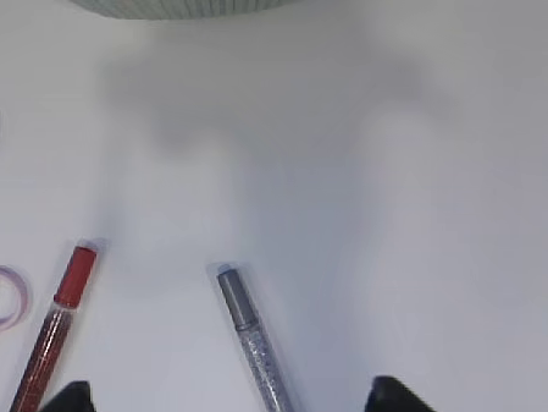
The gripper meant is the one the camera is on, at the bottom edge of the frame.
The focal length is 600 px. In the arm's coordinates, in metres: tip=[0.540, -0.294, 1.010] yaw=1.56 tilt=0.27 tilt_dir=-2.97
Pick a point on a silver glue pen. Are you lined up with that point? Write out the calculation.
Silver glue pen: at (265, 372)
Where the gripper would land: (237, 253)
Gap right in the image ≈ 0.016 m
Gap up in the image ≈ -0.064 m
Image right, in the arm's axes = (cos(yaw), sin(yaw)) = (cos(1.56), sin(1.56)) = (0.011, 1.000)
Image up, in the arm's axes = (-sin(yaw), cos(yaw)) = (-1.000, 0.011)
Move = gap right · image right + gap up · image up = 0.016 · (0.011, 1.000) + (-0.064) · (-1.000, 0.011) = (0.064, 0.015) m
Target = tip + move = (0.540, -0.294) + (0.064, 0.015) = (0.604, -0.279) m
Length of the move = √(0.064² + 0.015²) = 0.066 m
Lined up (within 0.02 m)? 0.066 ≥ 0.02, so no
